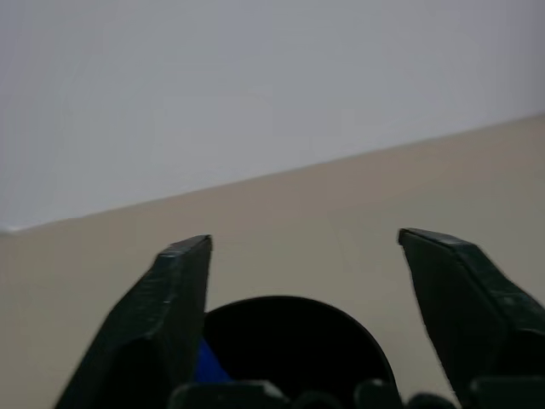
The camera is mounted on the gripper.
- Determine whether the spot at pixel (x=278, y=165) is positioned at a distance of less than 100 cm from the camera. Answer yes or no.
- Yes
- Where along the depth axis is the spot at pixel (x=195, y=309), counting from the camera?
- 7.7 cm
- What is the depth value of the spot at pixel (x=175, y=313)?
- 6.5 cm
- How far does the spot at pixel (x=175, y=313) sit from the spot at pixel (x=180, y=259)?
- 1.3 cm
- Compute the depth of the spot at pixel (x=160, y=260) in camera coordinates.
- 7.4 cm
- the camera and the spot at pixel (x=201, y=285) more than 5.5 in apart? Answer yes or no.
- No
